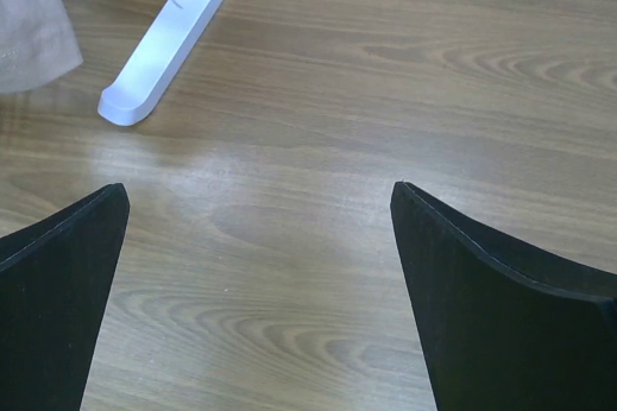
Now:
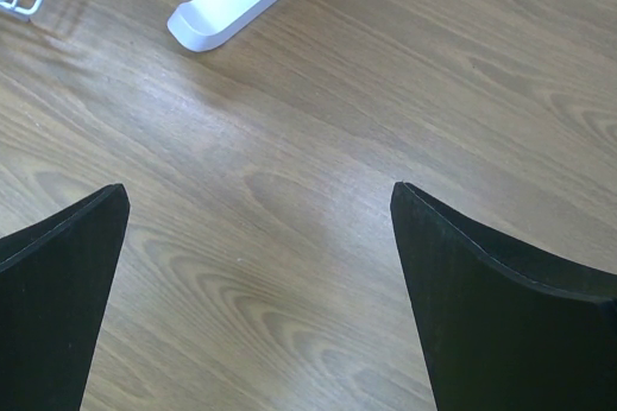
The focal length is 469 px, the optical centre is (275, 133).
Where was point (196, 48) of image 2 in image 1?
[129, 122]
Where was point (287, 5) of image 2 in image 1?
[195, 58]
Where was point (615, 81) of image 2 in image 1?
[491, 23]
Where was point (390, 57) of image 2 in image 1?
[296, 71]
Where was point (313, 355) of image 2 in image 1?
[318, 351]
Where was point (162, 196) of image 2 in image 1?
[143, 259]
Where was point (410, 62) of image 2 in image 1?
[315, 69]
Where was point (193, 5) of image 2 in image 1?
[114, 87]
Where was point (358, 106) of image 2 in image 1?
[283, 121]
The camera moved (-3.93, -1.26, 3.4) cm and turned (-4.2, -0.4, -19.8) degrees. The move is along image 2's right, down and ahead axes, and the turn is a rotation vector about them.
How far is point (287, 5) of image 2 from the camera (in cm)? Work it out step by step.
Match in image 1: (195, 58)
Lens distortion: small
Corrected for the turn = (195, 58) rotated by (4.2, 0.4, 19.8) degrees = (234, 0)
Parallax in x = 234 - 287 = -53 px
Pixels from centre = 234 - 275 = -41 px
Depth = (focal length * move right - pixels from centre * move ahead) / parallax = (469 * (-3.93) - (-41) * 3.4) / (-53) = (-1843.17 - (-139.4)) / (-53) = -1703.77 / (-53) = 32.1 cm
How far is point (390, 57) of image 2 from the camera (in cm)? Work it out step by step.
Match in image 1: (296, 71)
Lens distortion: small
Corrected for the turn = (296, 71) rotated by (4.2, 0.4, 19.8) degrees = (325, 48)
Parallax in x = 325 - 390 = -65 px
Pixels from centre = 325 - 275 = 50 px
Depth = (focal length * move right - pixels from centre * move ahead) / parallax = (469 * (-3.93) - 50 * 3.4) / (-65) = (-1843.17 - 170) / (-65) = -2013.17 / (-65) = 31.0 cm
